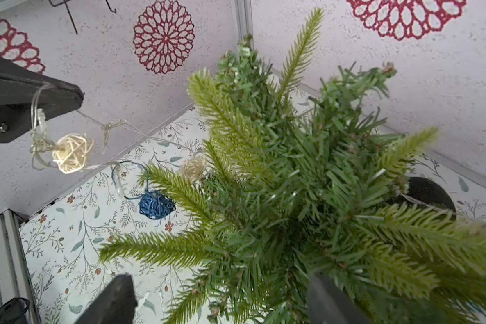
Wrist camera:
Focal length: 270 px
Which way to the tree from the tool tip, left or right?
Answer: Right
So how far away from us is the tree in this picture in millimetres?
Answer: 179 mm
